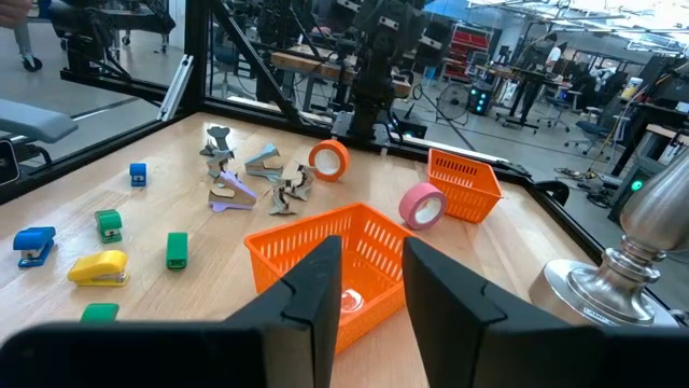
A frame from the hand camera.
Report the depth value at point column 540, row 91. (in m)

Maybe 4.067 metres.

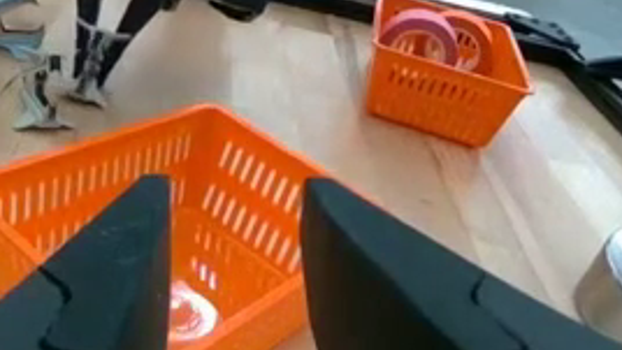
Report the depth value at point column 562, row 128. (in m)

Maybe 0.656 metres.

